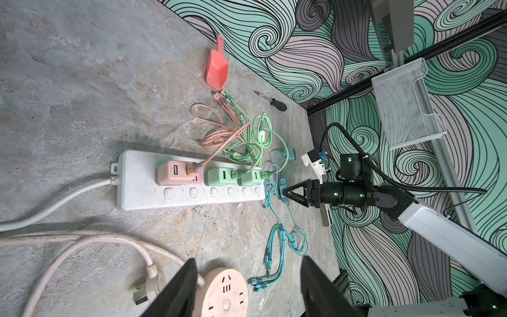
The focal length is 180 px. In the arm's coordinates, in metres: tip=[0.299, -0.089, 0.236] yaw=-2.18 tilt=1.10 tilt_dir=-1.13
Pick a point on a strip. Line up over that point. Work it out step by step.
Strip: at (142, 186)
Where the gripper would land: (129, 255)
Offset right in the picture ≈ -0.011 m (measured parallel to the ground, though from here the point appears right of the landing spot)
Offset up in the picture ≈ 0.082 m
Picture right, in the arm's axes = (cos(yaw), sin(yaw)) = (cos(-2.18), sin(-2.18)) = (-0.572, -0.820)
Picture up, in the arm's axes = (-sin(yaw), cos(yaw)) = (0.820, -0.572)
Move = offset right × picture right + offset up × picture up = -0.011 × (-0.572, -0.820) + 0.082 × (0.820, -0.572) = (0.074, -0.038) m
New position = tip + move = (0.299, -0.089) + (0.074, -0.038) = (0.373, -0.127) m
Distance to move = √(0.074² + (-0.038)²) = 0.083 m
Lined up before the move (within 0.02 m)? 0.083 ≥ 0.02, so no
